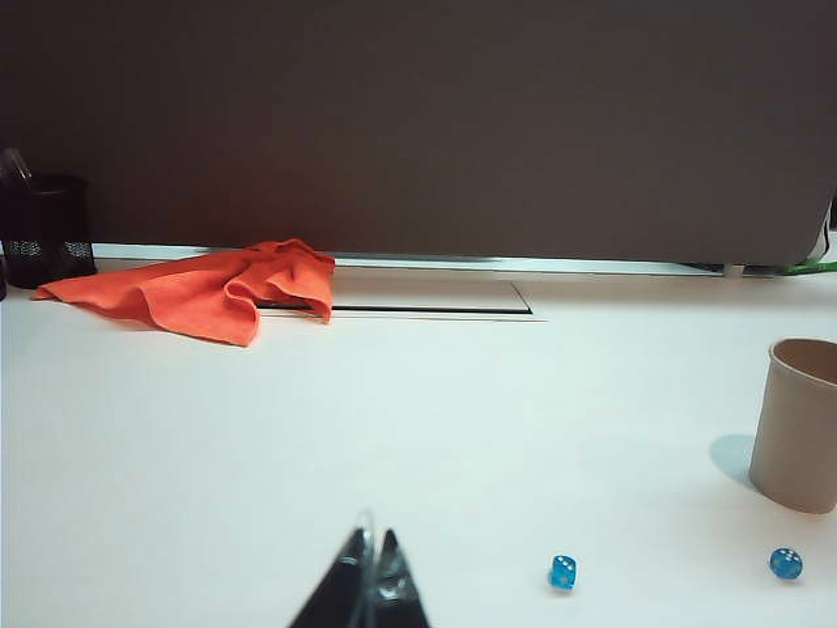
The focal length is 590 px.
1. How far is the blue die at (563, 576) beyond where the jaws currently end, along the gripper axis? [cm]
13.9 cm.
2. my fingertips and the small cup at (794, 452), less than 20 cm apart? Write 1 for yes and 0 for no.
0
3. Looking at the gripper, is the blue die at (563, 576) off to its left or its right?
Right.
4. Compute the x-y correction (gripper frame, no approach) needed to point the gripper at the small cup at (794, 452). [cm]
Right by 23.2 cm; down by 17.3 cm.
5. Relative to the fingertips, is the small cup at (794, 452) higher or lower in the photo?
Higher.
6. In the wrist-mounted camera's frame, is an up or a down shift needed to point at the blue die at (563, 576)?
Down.
